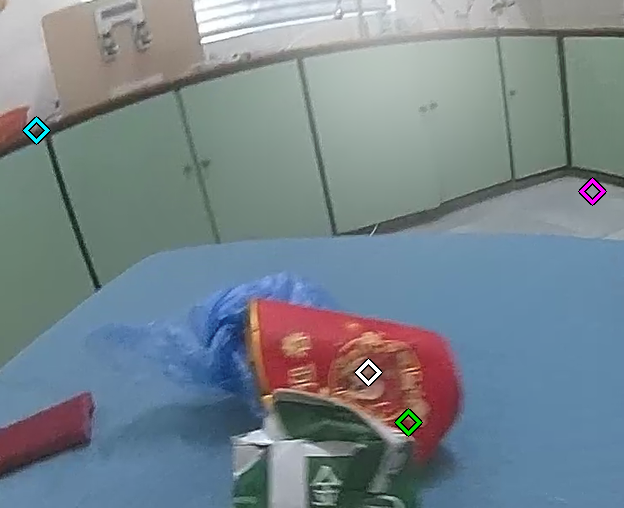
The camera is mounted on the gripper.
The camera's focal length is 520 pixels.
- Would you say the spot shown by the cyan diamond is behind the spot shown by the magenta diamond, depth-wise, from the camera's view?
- No
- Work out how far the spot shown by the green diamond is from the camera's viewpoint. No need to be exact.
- That's 0.2 m.
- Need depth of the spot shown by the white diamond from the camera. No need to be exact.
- 0.2 m.
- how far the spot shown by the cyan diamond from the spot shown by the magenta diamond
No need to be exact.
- Just about 2.2 m.
